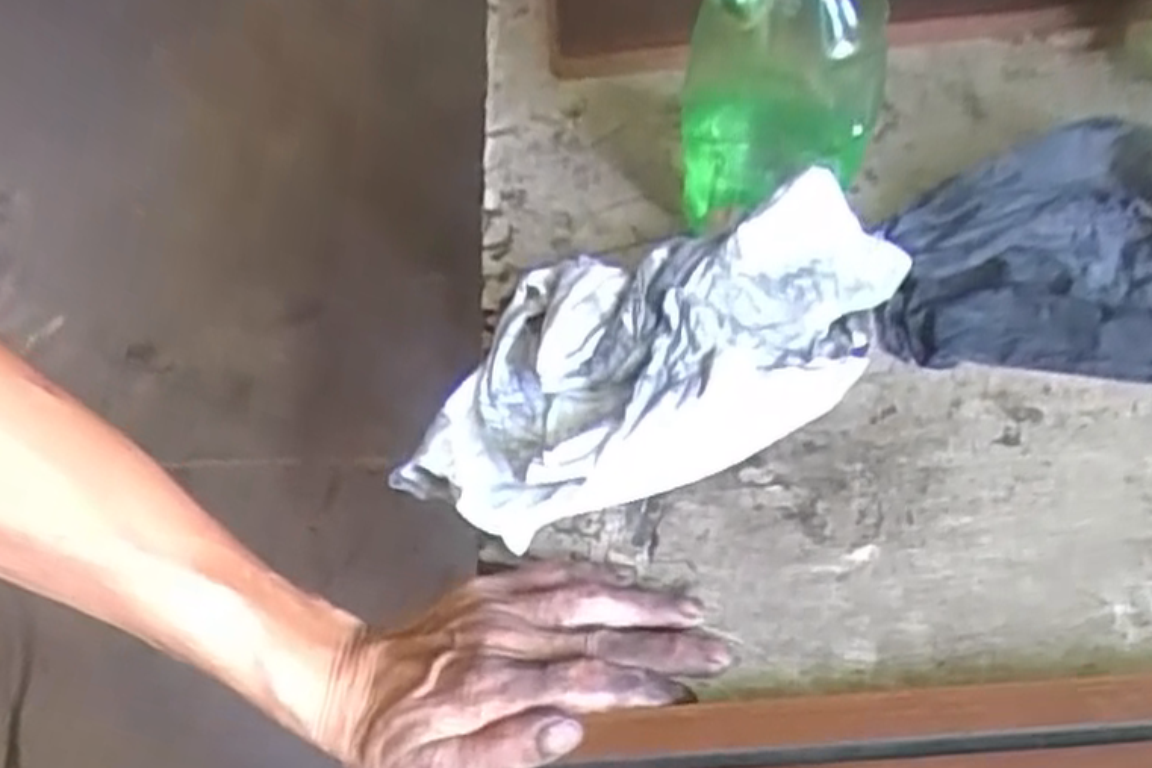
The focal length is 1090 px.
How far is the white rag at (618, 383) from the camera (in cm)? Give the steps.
Endpoints: (388, 481), (911, 264)
True span ≈ 27.9 cm
Span in the image = √((911 − 388)² + (481 − 264)²) = 566 px
Distance = focal length × true span / span in the image = 1090 × 27.9 / 566 = 53.7 cm
